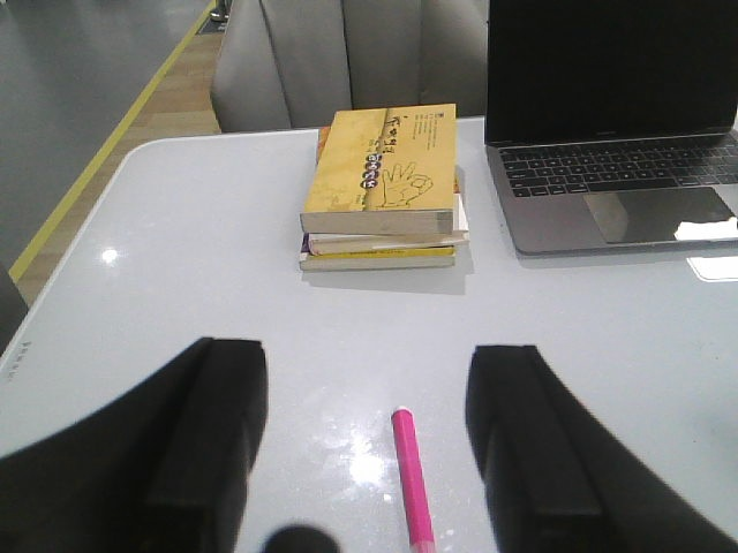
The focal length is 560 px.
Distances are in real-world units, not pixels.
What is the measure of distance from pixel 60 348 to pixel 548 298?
436 mm

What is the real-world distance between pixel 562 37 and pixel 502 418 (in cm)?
64.2

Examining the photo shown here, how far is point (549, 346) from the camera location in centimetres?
46.9

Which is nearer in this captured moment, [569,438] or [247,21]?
[569,438]

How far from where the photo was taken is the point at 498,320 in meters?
0.494

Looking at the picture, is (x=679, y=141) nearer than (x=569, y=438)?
No

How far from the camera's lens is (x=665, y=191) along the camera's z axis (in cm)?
60.3

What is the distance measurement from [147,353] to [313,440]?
178 millimetres

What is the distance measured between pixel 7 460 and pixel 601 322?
1.577 ft

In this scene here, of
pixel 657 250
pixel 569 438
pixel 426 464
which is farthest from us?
pixel 657 250

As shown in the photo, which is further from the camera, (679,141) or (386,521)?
(679,141)

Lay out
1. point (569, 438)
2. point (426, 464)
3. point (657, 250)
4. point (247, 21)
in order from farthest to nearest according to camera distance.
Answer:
1. point (247, 21)
2. point (657, 250)
3. point (426, 464)
4. point (569, 438)

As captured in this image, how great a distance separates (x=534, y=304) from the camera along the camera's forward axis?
0.505 m

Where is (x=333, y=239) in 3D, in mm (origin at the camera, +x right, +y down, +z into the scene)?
(-35, -11, 542)

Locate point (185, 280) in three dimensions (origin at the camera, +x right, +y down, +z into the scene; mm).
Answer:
(-184, 30, 564)

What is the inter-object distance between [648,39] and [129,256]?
2.025 feet

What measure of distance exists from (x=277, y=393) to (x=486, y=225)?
28.2cm

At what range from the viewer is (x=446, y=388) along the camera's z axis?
0.443 m

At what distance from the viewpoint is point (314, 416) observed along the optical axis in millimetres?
432

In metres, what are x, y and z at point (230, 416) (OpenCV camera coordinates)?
(-0.022, 0.026, 0.090)

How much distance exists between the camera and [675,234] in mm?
551

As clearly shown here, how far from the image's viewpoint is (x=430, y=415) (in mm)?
426

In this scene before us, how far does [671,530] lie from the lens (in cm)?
6.6
